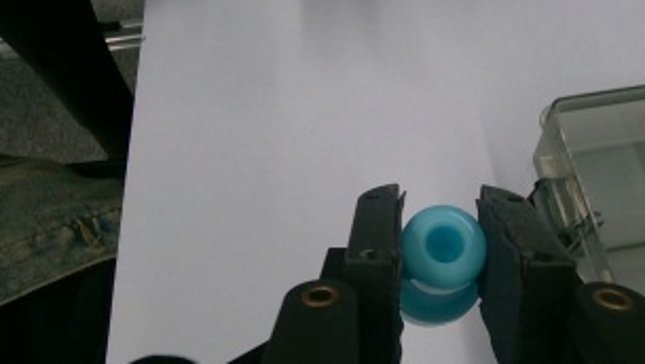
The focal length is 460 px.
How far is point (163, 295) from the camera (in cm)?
19.6
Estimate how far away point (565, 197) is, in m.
0.17
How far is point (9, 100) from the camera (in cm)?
117.1
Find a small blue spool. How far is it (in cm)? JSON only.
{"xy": [445, 242], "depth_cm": 7.9}
